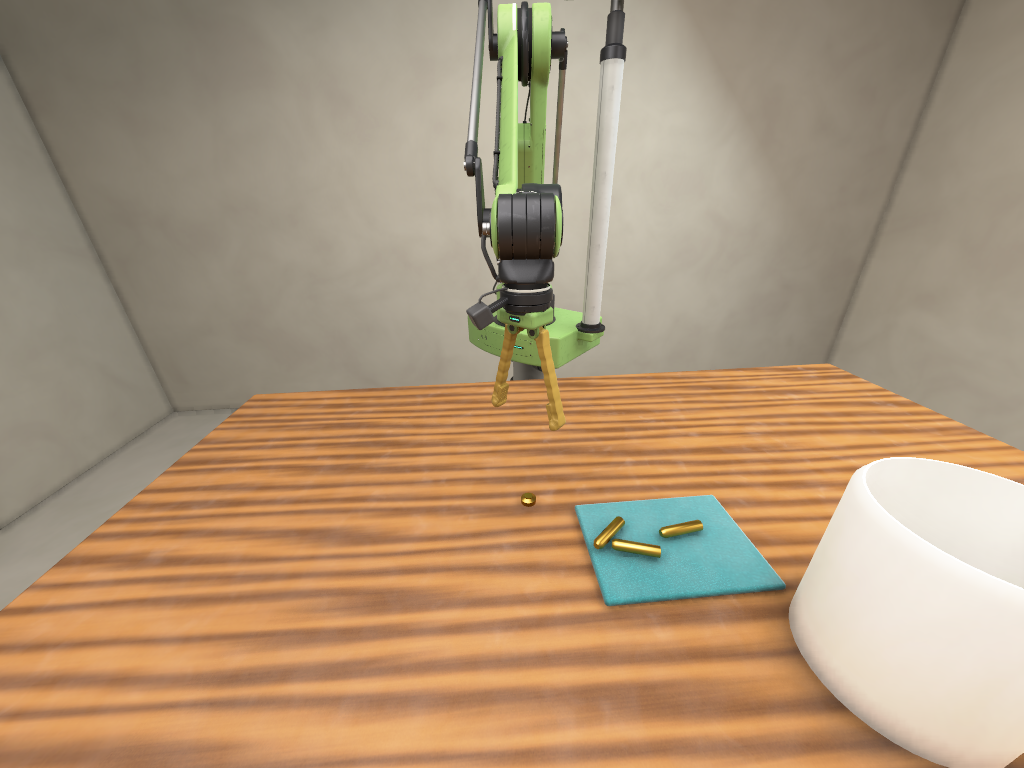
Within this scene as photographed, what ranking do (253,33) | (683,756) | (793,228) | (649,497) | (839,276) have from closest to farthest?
(683,756)
(649,497)
(253,33)
(793,228)
(839,276)

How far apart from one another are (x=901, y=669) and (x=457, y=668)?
412mm

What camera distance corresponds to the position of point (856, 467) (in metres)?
0.694

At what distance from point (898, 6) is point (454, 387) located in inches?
115.29

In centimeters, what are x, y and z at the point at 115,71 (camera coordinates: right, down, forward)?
(-183.0, -144.2, 170.5)

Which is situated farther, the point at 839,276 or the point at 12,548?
the point at 839,276

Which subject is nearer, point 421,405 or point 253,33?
point 421,405

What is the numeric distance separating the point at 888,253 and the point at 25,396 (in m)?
4.629

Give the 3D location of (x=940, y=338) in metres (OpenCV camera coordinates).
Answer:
(2.353, -0.250, 2.028)

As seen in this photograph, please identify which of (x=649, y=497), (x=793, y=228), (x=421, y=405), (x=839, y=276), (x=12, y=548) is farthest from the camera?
(x=839, y=276)

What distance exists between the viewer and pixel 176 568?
1.730 feet

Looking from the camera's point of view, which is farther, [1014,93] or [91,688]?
[1014,93]

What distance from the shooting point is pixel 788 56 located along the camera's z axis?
1891mm

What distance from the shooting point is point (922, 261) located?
209.1cm

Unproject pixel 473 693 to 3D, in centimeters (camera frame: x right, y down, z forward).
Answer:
(-4.0, 32.3, 38.5)

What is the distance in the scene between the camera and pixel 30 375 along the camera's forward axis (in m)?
1.695

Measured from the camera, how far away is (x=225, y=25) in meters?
1.668

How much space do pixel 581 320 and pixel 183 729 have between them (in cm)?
112.6

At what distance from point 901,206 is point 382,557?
3.253 metres

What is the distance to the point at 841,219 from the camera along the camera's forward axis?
2271mm

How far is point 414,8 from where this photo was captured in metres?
1.696

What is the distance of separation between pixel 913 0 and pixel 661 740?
3265mm

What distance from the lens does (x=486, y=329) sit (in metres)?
1.178
